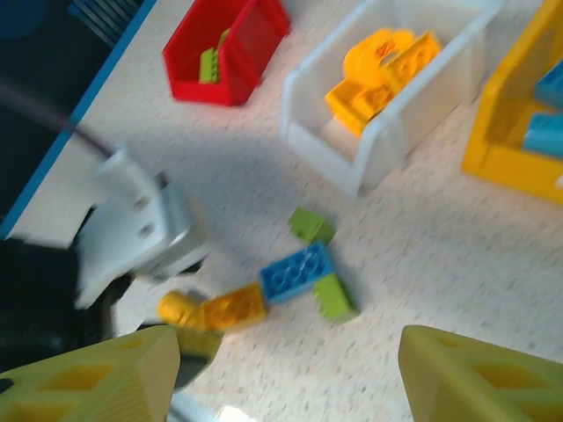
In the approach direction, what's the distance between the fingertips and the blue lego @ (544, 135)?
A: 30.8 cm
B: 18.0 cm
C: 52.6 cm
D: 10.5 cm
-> B
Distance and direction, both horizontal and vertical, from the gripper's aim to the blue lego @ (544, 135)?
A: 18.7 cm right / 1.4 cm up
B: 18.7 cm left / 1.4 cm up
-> A
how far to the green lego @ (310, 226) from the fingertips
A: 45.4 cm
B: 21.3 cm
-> B
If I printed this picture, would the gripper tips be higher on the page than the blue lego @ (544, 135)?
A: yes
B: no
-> B
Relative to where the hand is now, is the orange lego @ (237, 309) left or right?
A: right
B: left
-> B
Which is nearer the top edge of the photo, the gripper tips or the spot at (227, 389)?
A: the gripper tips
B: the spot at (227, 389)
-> A
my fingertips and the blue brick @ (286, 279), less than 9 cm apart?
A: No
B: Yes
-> A
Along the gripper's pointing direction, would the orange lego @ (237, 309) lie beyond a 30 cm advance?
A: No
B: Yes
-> A
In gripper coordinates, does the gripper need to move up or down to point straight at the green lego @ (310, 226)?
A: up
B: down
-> B
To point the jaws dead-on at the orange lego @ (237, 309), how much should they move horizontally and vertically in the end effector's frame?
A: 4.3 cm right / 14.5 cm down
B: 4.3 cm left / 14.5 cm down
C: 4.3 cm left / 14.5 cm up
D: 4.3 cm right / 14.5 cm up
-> B
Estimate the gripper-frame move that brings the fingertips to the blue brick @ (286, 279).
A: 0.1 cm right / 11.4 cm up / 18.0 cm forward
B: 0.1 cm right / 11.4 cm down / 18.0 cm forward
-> B
